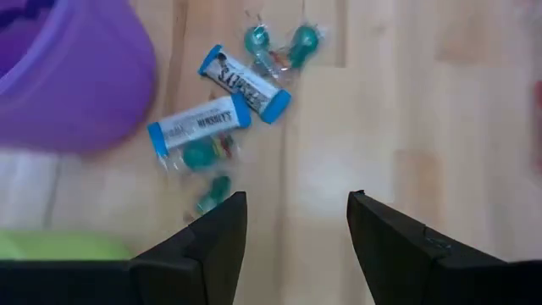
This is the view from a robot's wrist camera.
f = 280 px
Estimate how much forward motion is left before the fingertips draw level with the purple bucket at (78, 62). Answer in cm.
Close to 6 cm.
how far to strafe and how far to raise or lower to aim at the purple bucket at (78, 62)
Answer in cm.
It needs 12 cm to the left and 5 cm up.
